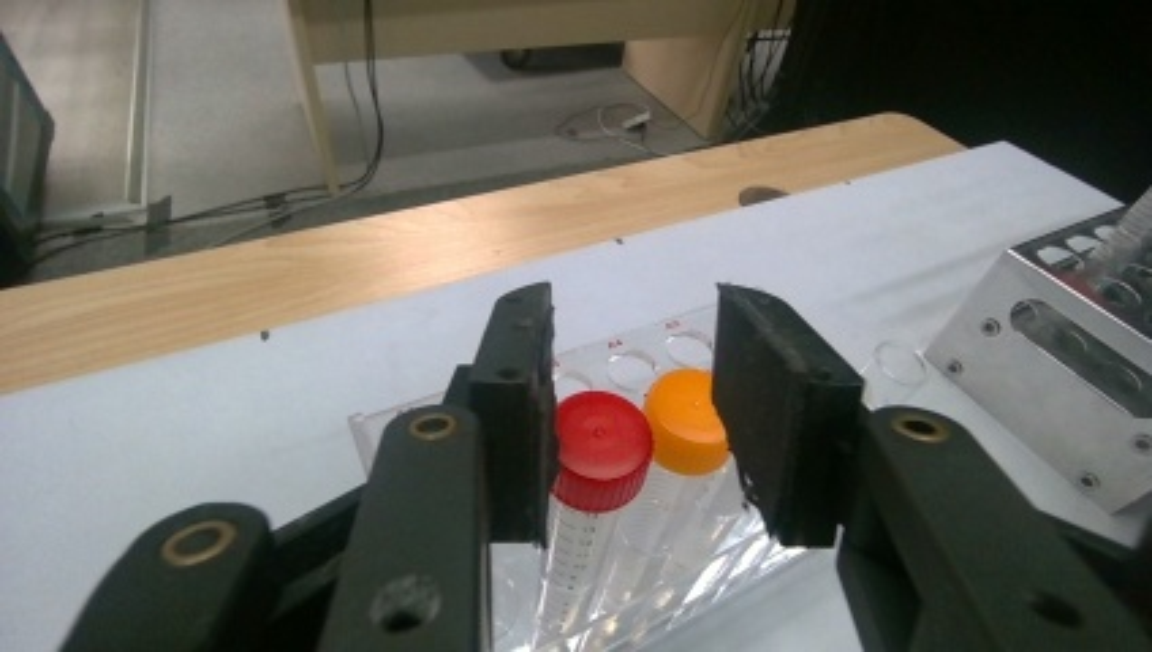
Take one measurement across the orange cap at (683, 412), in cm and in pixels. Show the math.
Physical size ≈ 2.1 cm
Endpoints: (676, 370), (694, 475)
Size in pixels = sqrt((694 - 676)^2 + (475 - 370)^2) = 107 px
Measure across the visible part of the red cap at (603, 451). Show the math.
Physical size ≈ 2.1 cm
Endpoints: (599, 512), (607, 393)
Size in pixels = sqrt((607 - 599)^2 + (512 - 393)^2) = 119 px
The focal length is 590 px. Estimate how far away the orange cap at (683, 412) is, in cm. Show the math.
Depth = focal length * physical size / size in pixels = 590 * 2.1 / 107 = 11.6 cm
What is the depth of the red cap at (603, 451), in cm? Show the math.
Depth = focal length * physical size / size in pixels = 590 * 2.1 / 119 = 10.4 cm
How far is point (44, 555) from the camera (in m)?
0.203
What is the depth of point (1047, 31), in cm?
90.7
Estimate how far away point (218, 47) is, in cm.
209.6
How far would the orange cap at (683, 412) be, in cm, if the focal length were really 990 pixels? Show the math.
Depth = focal length * physical size / size in pixels = 990 * 2.1 / 107 = 19.4 cm
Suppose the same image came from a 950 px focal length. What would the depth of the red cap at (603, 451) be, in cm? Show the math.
Depth = focal length * physical size / size in pixels = 950 * 2.1 / 119 = 16.8 cm
